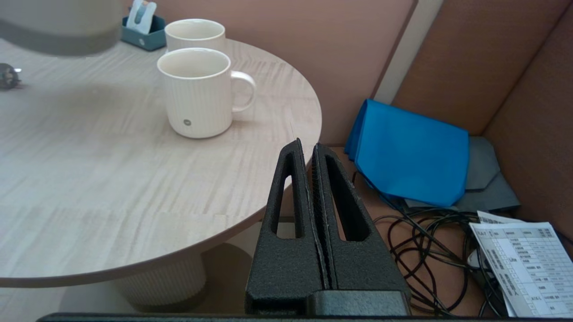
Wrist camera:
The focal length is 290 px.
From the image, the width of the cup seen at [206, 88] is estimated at 4.7 inches.
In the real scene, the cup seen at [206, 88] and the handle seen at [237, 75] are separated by 2.2 inches, point to point.
